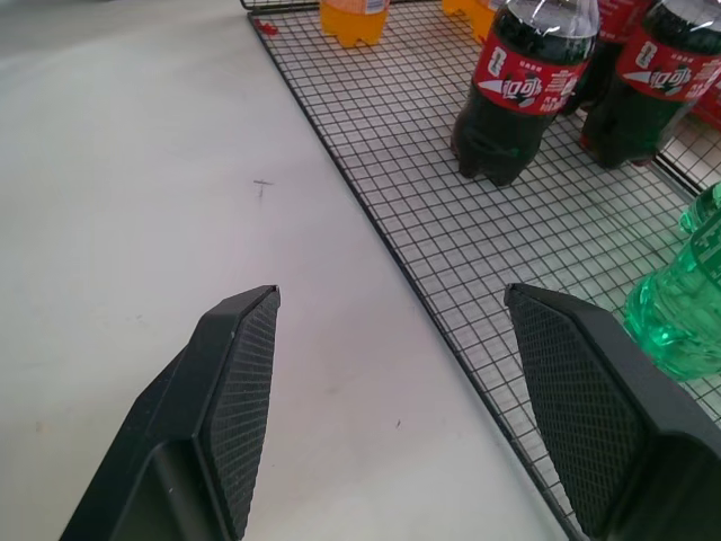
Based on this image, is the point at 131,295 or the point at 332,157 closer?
the point at 131,295

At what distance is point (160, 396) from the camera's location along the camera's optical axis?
6.3 centimetres

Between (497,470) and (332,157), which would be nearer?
(497,470)

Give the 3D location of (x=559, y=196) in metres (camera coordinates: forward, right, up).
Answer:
(0.329, 0.151, 0.053)

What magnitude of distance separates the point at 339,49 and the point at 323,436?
0.345 m

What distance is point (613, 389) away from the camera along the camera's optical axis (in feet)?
0.207

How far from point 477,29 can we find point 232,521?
1.576 ft

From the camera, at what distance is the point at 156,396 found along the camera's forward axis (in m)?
0.063

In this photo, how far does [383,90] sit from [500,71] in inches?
5.37

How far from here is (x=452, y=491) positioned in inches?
7.98

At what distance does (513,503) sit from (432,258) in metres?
0.140

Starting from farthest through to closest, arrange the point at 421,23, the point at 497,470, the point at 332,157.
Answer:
1. the point at 421,23
2. the point at 332,157
3. the point at 497,470

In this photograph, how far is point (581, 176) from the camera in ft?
1.142

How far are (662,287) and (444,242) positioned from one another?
121 mm

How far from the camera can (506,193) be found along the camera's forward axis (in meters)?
0.323

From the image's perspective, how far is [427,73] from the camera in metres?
0.401

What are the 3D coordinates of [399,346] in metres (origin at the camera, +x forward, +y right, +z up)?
(0.241, 0.023, -0.042)

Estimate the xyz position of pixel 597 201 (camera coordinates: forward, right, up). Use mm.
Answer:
(333, 182, 51)

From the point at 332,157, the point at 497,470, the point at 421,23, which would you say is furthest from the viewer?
the point at 421,23

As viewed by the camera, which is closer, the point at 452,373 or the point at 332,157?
the point at 452,373

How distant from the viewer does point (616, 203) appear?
1.095 feet

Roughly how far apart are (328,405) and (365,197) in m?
0.143

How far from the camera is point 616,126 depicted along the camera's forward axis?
32.7 cm
